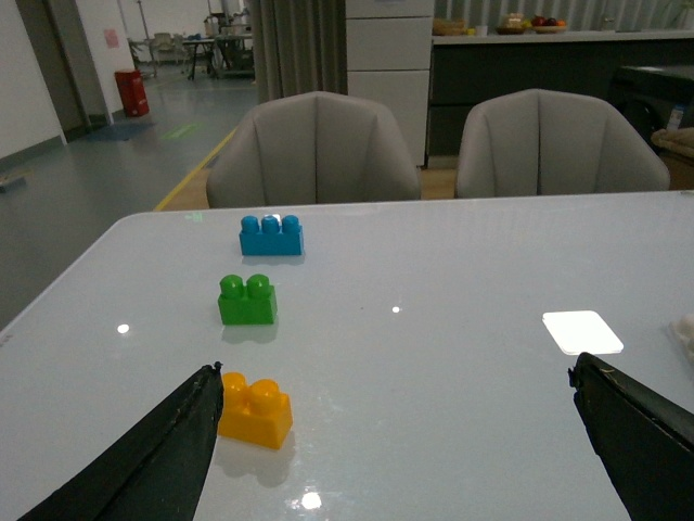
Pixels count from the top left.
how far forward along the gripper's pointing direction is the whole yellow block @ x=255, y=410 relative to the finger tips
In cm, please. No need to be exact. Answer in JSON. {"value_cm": 18}
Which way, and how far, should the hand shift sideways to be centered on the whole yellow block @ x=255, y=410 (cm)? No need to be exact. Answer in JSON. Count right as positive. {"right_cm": -9}
